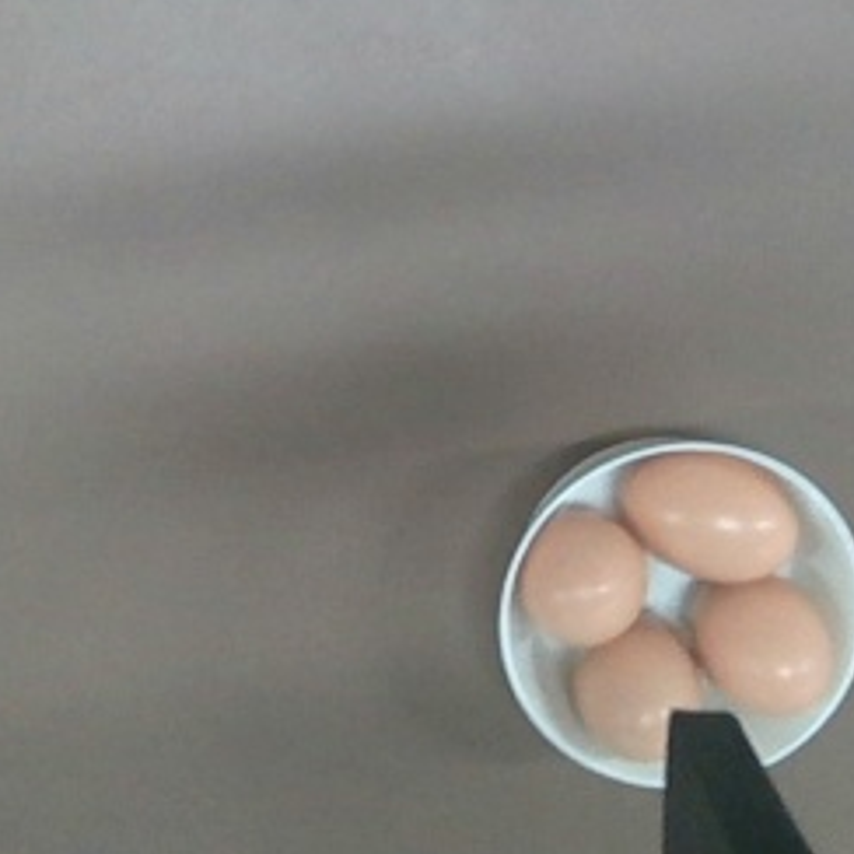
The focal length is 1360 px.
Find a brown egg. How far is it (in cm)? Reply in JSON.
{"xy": [635, 680], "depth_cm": 44.1}
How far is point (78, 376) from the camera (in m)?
0.474
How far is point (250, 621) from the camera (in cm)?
48.8
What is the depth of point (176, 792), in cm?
49.8
